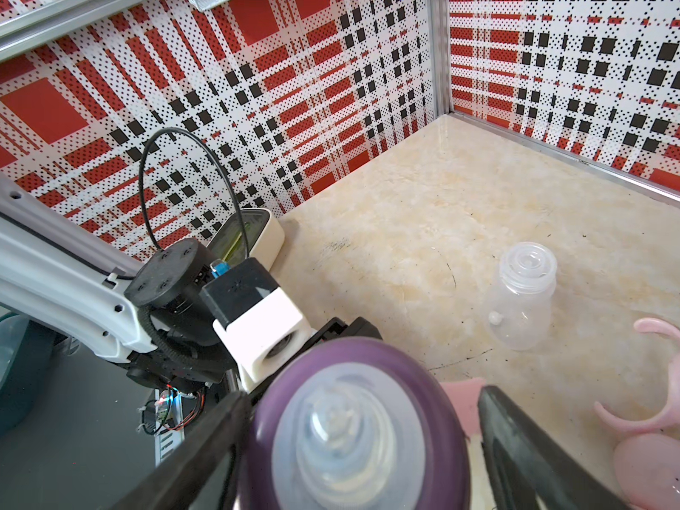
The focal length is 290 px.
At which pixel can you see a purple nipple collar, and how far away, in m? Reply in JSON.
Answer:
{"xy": [432, 397], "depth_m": 0.084}

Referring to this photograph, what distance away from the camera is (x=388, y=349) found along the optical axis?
9.3 cm

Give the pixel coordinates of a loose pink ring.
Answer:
(673, 389)

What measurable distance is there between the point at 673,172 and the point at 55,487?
3.554ft

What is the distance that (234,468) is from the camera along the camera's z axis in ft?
0.27

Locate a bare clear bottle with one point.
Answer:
(521, 300)

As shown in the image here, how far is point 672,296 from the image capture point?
344mm

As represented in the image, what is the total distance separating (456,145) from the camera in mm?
670

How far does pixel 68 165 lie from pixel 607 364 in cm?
86.2

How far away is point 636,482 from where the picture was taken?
243 mm

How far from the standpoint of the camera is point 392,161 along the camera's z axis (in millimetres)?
707

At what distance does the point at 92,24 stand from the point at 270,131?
11.75 inches

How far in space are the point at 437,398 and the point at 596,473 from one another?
34.2 centimetres

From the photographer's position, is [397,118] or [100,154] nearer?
[100,154]

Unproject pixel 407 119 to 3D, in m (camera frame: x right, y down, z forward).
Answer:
(0.195, -0.360, 0.794)

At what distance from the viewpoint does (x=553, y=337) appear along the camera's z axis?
0.36 metres

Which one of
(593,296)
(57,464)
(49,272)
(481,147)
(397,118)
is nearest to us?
(49,272)

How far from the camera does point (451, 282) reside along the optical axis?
453 millimetres

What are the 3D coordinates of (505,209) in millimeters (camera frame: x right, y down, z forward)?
(311, -79, 509)
